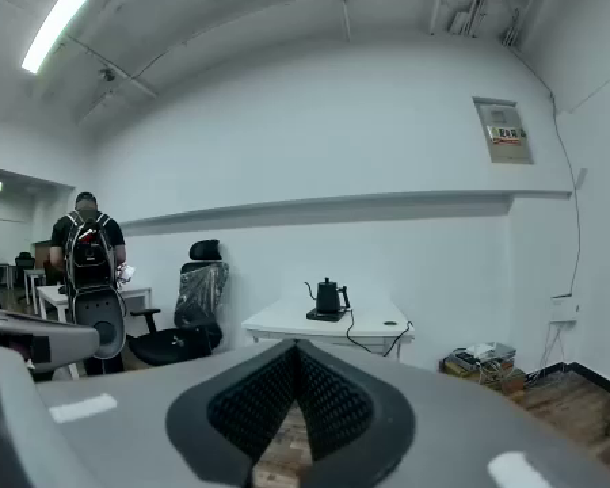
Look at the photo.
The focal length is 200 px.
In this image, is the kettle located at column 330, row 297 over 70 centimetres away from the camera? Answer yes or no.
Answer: Yes.
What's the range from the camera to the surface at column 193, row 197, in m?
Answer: Depth: 1.635 metres.
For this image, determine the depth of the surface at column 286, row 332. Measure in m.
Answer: The surface at column 286, row 332 sits about 0.941 metres away.
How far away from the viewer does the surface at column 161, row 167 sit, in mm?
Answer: It's about 1767 millimetres away.
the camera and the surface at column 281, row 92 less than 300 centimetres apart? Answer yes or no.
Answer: Yes.
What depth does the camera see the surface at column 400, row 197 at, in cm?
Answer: 138.3 centimetres or so.
